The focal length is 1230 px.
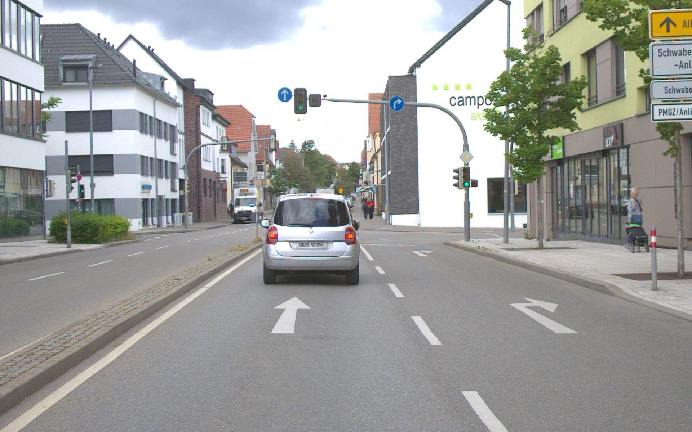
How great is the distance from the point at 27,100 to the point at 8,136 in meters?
4.37

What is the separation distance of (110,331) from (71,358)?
212 centimetres

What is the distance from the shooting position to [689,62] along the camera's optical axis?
19.0 meters

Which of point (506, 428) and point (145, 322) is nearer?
point (506, 428)

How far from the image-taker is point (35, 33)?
56.5m

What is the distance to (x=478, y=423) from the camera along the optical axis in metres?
8.51

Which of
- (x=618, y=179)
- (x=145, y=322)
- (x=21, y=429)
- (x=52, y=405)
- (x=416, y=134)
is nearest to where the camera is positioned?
(x=21, y=429)

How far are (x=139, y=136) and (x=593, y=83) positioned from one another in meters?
41.8

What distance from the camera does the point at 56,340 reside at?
1316 centimetres

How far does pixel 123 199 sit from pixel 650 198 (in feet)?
169

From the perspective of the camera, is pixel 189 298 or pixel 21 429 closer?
pixel 21 429

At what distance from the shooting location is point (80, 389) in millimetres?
9759

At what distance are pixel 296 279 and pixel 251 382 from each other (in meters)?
10.3

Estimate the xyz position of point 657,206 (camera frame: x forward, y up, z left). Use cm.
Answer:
(3275, 13, -834)

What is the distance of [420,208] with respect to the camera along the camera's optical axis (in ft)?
257

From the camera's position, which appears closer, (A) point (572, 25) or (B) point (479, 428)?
(B) point (479, 428)

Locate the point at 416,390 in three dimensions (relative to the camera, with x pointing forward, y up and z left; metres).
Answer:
(9.98, -1.44, -0.59)

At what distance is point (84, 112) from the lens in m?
77.5

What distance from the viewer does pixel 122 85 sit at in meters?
77.4

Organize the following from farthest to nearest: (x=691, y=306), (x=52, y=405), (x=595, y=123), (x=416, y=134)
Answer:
1. (x=416, y=134)
2. (x=595, y=123)
3. (x=691, y=306)
4. (x=52, y=405)

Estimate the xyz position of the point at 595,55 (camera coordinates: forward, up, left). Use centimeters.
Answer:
(4084, 514, -834)

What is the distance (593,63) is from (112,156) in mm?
42674

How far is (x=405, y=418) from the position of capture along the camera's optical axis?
8.70m
